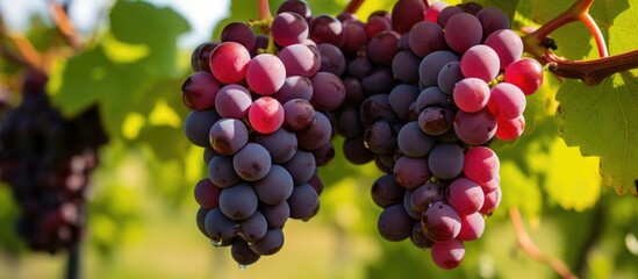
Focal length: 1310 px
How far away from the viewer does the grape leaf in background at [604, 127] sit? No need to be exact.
It's roughly 602 millimetres from the lens.

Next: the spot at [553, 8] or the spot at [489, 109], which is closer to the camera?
Should be the spot at [489, 109].

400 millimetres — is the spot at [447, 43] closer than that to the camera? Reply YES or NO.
NO.

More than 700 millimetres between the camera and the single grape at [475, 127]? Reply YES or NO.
NO.

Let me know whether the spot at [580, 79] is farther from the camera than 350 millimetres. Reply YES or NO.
YES.

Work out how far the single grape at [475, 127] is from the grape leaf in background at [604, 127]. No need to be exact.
I'd say 91 millimetres.

